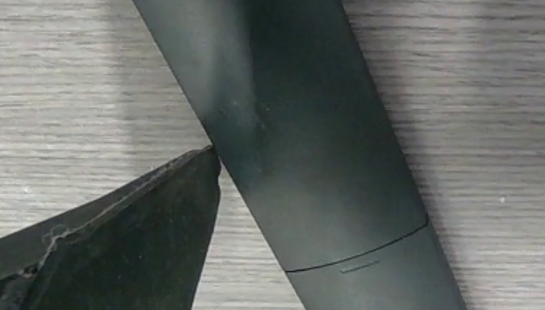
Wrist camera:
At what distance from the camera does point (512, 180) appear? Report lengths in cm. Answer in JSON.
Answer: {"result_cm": 15.0}
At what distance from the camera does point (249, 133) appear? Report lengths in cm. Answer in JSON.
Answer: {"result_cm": 14.4}
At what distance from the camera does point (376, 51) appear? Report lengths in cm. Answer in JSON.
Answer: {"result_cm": 14.0}
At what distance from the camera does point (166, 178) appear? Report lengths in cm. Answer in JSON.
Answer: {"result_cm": 13.1}
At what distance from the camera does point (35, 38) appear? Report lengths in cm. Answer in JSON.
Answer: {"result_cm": 15.4}
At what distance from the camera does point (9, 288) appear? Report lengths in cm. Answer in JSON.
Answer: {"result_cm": 8.3}
